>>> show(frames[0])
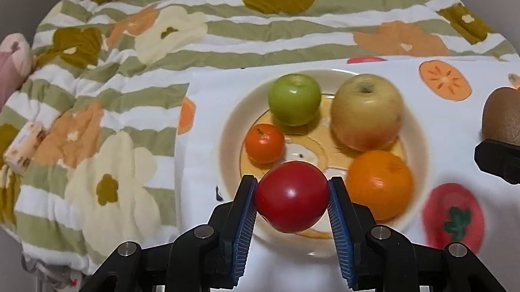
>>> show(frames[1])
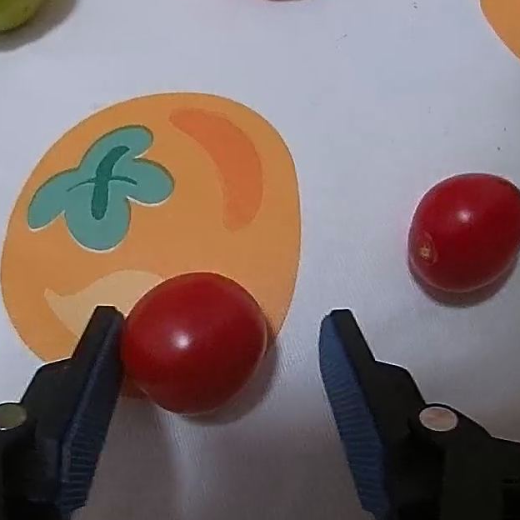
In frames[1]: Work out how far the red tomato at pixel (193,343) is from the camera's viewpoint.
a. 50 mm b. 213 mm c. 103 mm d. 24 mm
c. 103 mm
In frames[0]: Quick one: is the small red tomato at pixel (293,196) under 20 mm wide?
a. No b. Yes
a. No
